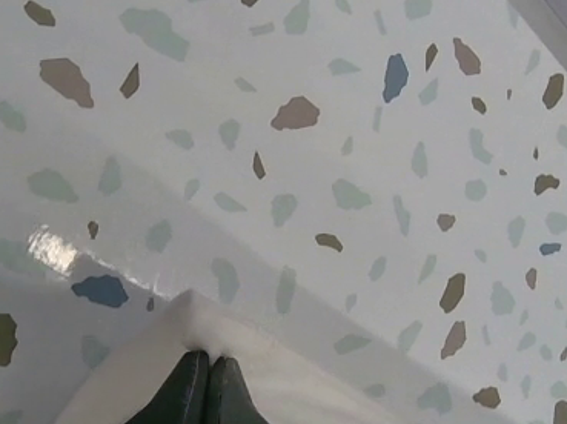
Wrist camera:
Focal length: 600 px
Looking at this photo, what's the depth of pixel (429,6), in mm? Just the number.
279
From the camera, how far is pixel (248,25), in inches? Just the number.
9.2
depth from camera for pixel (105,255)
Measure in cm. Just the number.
20.6
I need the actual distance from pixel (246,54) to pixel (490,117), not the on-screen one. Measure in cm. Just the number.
13.1
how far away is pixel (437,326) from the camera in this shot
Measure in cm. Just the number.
28.2
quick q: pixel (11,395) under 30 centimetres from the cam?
yes
